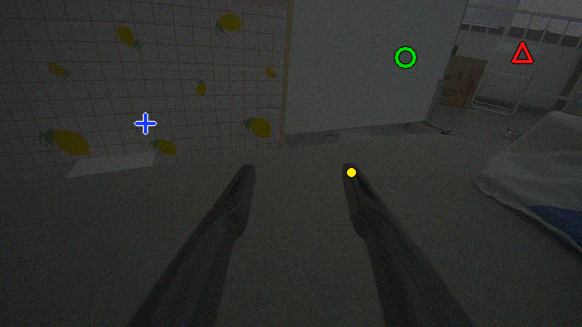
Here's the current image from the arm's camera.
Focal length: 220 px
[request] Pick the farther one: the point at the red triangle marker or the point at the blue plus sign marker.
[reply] point at the red triangle marker
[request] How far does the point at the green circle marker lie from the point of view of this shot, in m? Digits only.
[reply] 1.15
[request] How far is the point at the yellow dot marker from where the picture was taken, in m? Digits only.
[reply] 0.10
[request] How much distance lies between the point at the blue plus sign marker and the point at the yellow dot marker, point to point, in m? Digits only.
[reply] 0.77
